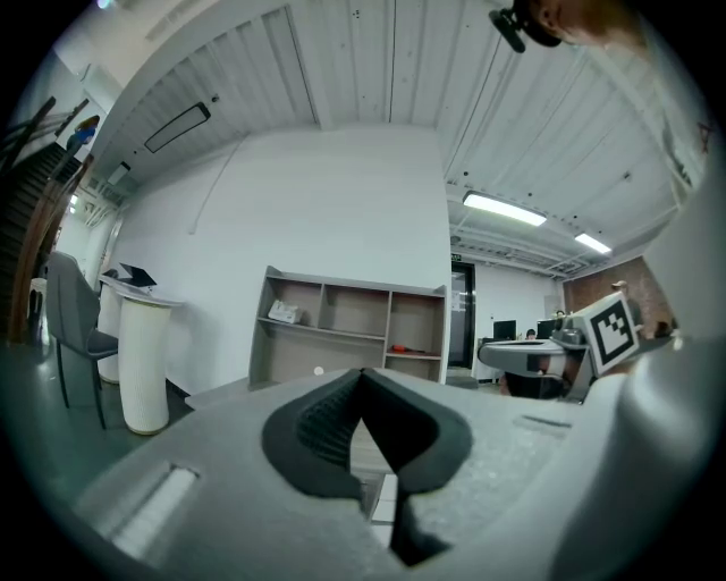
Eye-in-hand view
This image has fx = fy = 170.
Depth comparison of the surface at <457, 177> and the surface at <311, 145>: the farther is the surface at <457, 177>.
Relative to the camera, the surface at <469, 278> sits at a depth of 372 centimeters.
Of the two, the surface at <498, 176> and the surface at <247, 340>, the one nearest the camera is the surface at <247, 340>.
